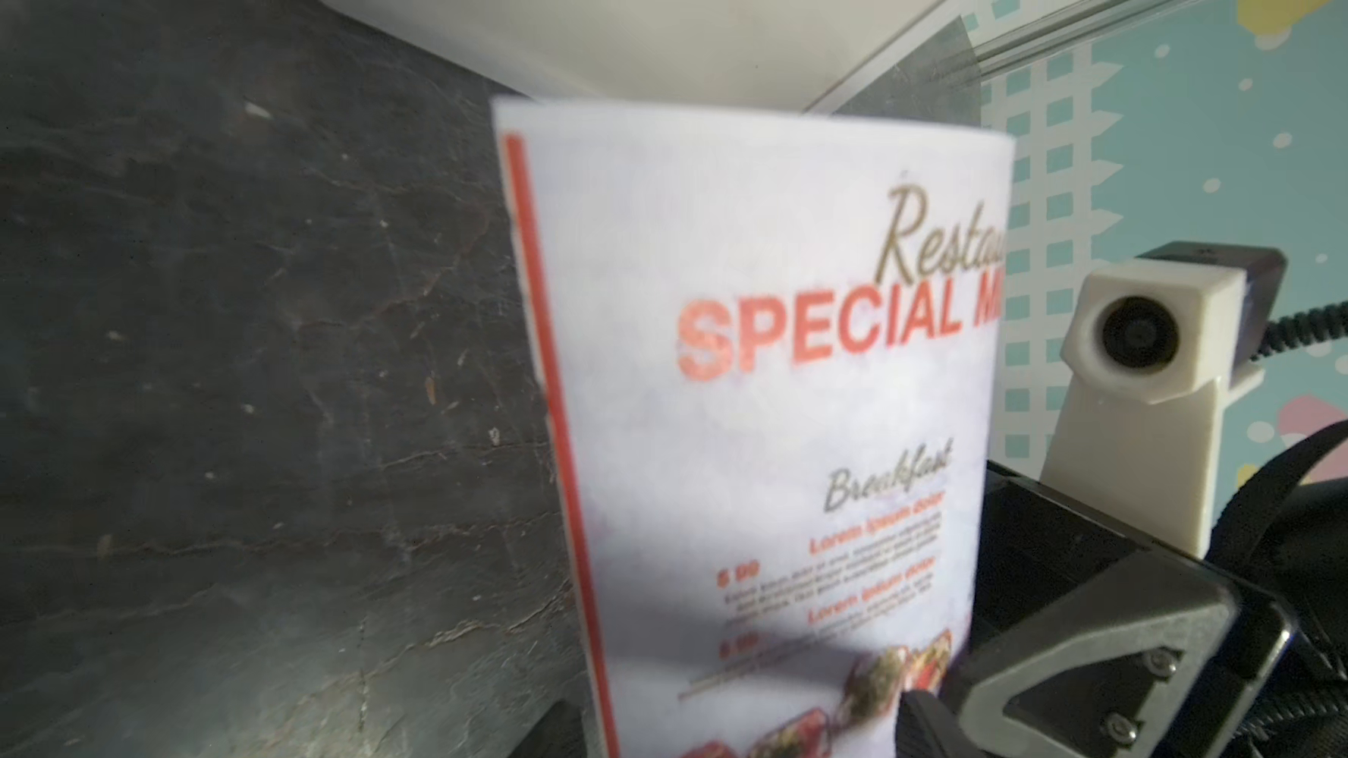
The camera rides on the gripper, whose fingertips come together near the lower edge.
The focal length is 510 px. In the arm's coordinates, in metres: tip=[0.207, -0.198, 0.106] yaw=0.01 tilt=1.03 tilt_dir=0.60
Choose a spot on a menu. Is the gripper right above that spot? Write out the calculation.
Menu: at (771, 474)
Where the gripper would land: (735, 730)
Gap right in the image ≈ -0.017 m (measured parallel to the ground, though from here the point appears right of the landing spot)
Gap up in the image ≈ 0.045 m
Image right, in the arm's axes = (cos(yaw), sin(yaw)) = (cos(0.01), sin(0.01)) = (1.000, 0.010)
Image up, in the arm's axes = (-sin(yaw), cos(yaw)) = (-0.010, 1.000)
Move = gap right · image right + gap up · image up = -0.017 · (1.000, 0.010) + 0.045 · (-0.010, 1.000) = (-0.017, 0.045) m
Goal = tip + move = (0.207, -0.198) + (-0.017, 0.045) = (0.190, -0.153) m
Length of the move = √((-0.017)² + 0.045²) = 0.048 m
Lined up (within 0.02 m)? 0.048 ≥ 0.02, so no
